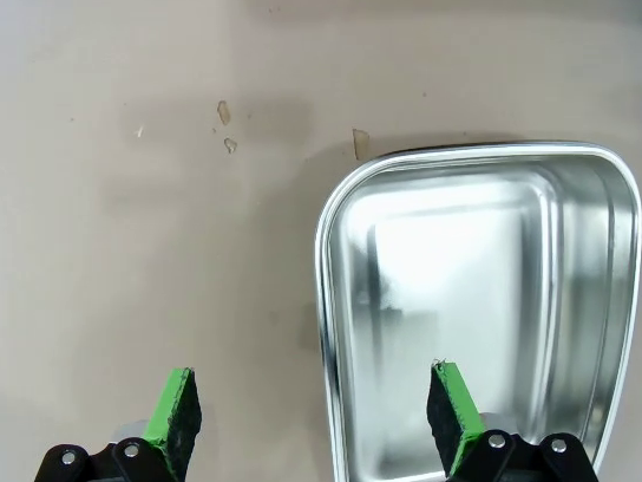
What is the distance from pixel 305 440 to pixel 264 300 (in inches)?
3.01

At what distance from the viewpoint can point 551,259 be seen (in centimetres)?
18.5

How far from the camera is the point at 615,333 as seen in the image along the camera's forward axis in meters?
0.15

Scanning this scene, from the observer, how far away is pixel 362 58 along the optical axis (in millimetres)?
166

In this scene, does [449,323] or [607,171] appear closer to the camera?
[607,171]

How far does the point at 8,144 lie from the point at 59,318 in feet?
0.29

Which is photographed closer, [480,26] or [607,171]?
[607,171]

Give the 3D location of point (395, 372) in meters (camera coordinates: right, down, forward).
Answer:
(0.035, 0.061, 0.192)

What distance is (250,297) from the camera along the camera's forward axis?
183 millimetres

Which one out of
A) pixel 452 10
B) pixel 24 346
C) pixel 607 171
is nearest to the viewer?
pixel 607 171

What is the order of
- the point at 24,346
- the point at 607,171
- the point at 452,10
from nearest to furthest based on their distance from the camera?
the point at 607,171
the point at 452,10
the point at 24,346

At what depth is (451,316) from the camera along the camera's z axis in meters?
0.19

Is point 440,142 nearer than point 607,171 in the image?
No

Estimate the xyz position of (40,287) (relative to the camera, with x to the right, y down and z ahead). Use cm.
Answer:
(-13.8, 2.2, 17.9)

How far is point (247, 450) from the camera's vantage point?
0.20 metres

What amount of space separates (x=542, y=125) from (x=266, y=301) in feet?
0.49

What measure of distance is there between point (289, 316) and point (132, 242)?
0.253 feet

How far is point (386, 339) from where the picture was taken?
0.618ft

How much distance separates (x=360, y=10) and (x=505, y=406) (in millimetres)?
203

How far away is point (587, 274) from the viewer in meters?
0.17

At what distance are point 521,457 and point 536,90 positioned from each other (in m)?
0.15

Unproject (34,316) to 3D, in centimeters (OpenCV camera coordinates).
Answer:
(-14.5, 3.7, 18.1)

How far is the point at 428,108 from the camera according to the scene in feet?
0.56
